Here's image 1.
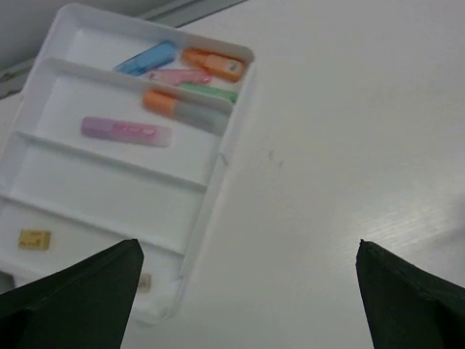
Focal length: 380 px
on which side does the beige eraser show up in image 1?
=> Left.
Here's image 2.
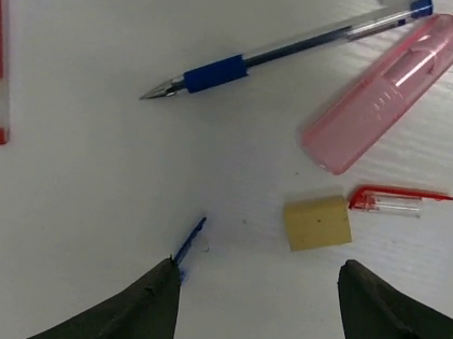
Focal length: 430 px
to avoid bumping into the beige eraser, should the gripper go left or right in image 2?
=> Left.
